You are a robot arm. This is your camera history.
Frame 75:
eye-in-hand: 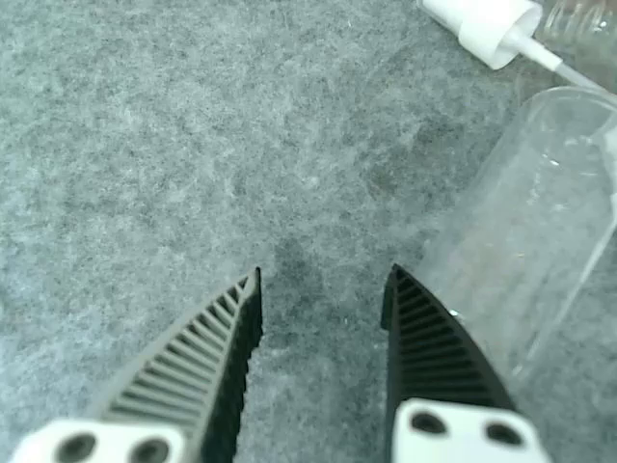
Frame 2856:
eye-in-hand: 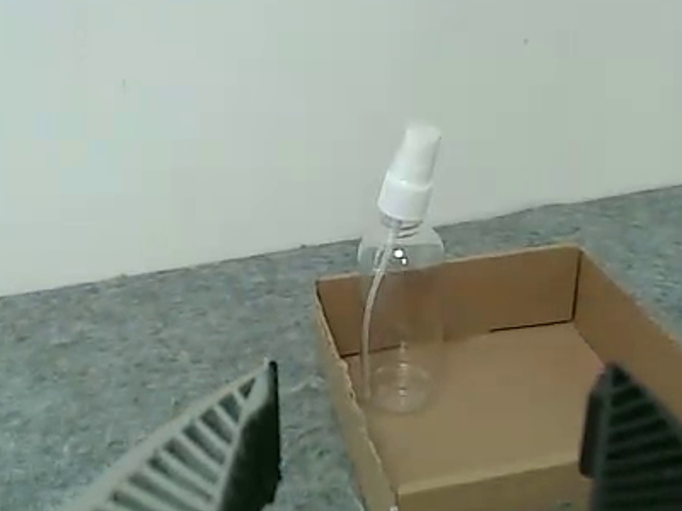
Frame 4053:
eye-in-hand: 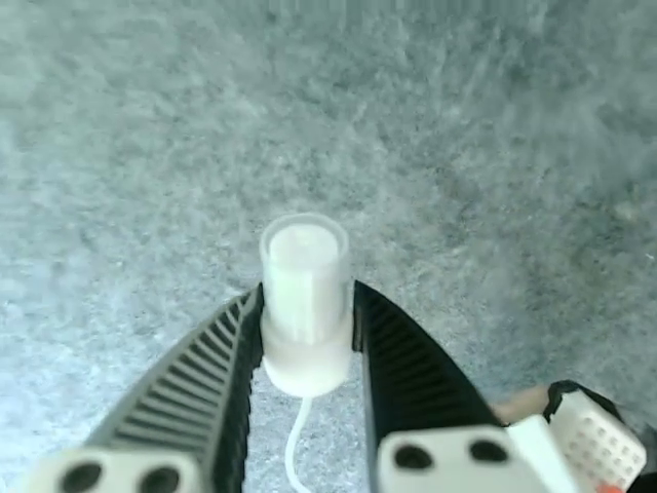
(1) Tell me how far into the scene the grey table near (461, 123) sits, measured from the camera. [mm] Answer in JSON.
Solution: {"result_mm": 182}
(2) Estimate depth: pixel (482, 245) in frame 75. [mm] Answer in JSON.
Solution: {"result_mm": 155}
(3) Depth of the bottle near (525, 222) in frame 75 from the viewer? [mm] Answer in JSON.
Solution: {"result_mm": 156}
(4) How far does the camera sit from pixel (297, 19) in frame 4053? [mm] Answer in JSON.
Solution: {"result_mm": 167}
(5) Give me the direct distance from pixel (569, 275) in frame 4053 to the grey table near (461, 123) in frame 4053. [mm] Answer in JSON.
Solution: {"result_mm": 88}
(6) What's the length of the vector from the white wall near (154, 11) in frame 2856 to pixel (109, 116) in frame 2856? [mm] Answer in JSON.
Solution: {"result_mm": 70}
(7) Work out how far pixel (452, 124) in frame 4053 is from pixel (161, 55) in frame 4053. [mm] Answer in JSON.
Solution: {"result_mm": 113}
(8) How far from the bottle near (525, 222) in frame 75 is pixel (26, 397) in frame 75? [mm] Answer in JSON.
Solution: {"result_mm": 185}
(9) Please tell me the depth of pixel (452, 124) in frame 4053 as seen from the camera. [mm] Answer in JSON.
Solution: {"result_mm": 183}
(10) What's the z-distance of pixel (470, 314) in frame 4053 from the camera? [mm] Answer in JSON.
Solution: {"result_mm": 217}
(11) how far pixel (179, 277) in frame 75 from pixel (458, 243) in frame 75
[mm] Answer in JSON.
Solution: {"result_mm": 102}
